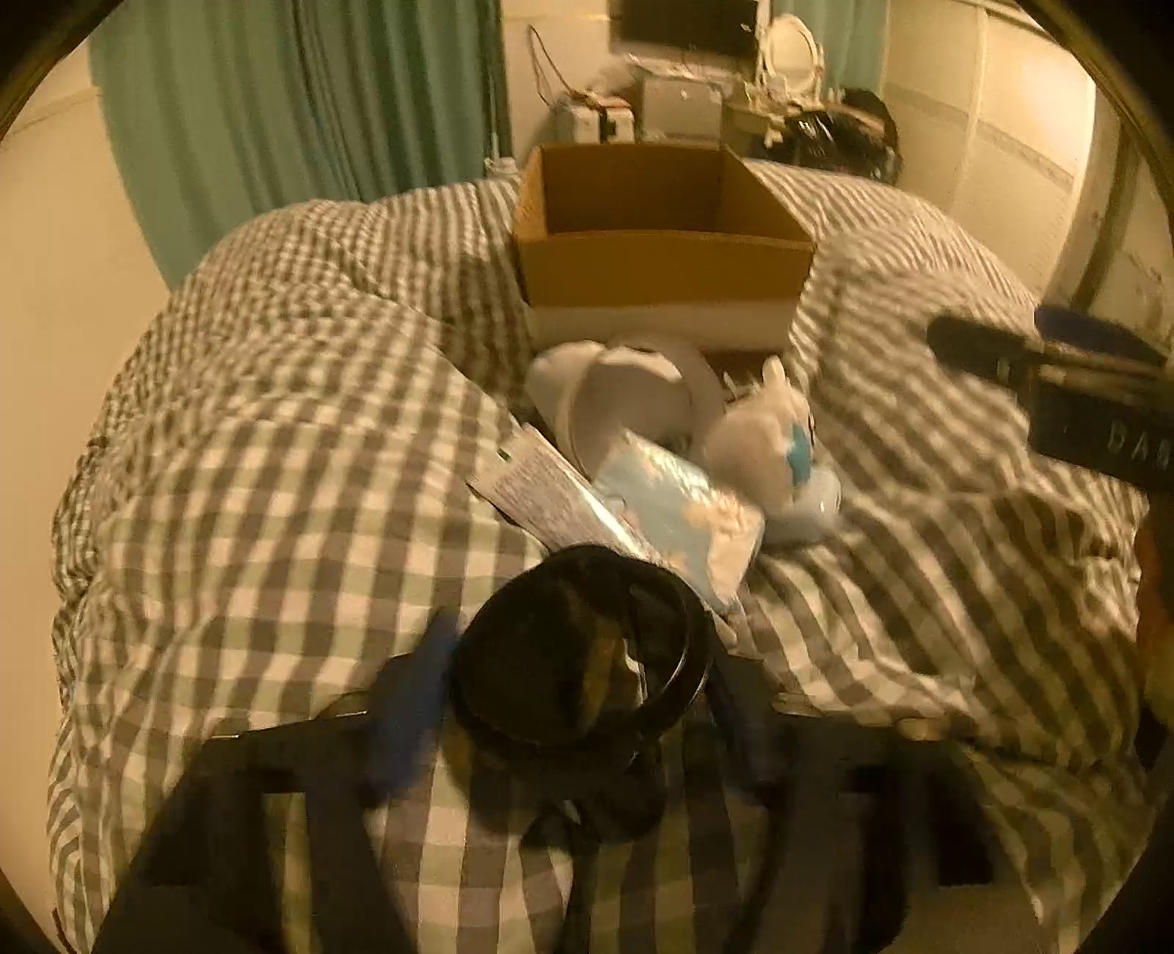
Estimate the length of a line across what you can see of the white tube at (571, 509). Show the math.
Physical size ≈ 2.9 cm
Opposite edges: (539, 542), (593, 489)
Size in pixels = √((593 − 539)² + (542 − 489)²) = 76 px
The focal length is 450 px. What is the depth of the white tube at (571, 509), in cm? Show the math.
Distance from the camera = focal length × physical size / size in pixels = 450 × 2.9 / 76 = 17.2 cm
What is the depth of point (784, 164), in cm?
123.6
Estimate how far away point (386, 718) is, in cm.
7.0
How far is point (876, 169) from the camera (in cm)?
97.1
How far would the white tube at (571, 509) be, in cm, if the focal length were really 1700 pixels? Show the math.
Distance from the camera = focal length × physical size / size in pixels = 1700 × 2.9 / 76 = 64.9 cm
